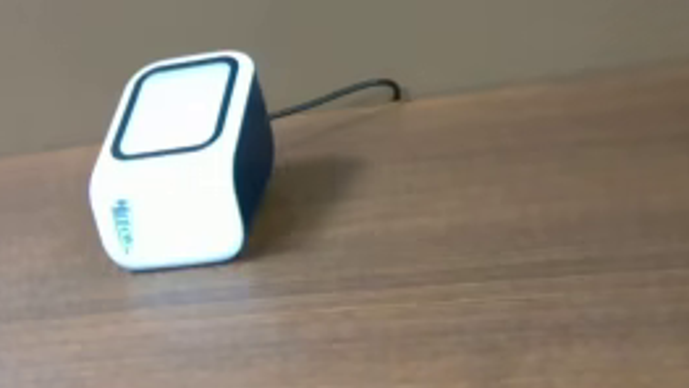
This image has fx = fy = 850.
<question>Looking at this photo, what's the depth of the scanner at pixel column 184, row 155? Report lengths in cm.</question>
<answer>49.7 cm</answer>
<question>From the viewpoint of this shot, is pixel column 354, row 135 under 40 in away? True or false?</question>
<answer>True</answer>
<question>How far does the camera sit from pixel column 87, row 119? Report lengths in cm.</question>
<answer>71.2 cm</answer>
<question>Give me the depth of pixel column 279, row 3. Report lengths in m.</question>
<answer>0.626 m</answer>
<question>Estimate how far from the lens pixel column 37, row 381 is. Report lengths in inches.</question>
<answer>17.9 in</answer>
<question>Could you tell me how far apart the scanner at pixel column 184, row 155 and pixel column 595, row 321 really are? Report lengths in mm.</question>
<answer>247 mm</answer>
